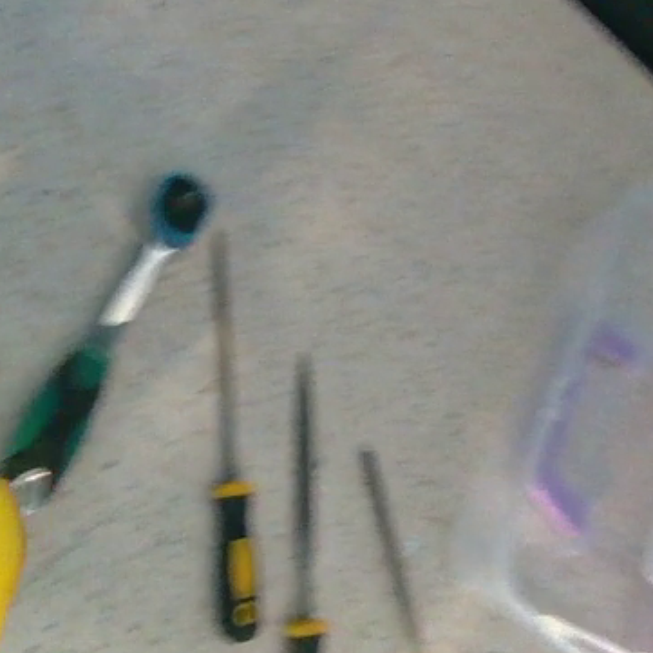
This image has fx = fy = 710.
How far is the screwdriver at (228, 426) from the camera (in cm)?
29.9
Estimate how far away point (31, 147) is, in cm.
29.4
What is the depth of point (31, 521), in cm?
25.8
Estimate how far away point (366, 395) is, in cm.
34.8
